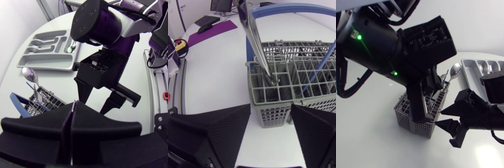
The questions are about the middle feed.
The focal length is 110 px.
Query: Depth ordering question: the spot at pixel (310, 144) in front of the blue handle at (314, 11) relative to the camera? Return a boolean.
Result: True
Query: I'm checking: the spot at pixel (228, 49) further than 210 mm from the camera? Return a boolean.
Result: True
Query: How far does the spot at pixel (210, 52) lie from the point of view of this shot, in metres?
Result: 0.450 m
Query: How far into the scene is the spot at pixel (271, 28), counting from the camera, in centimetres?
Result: 53.6 cm
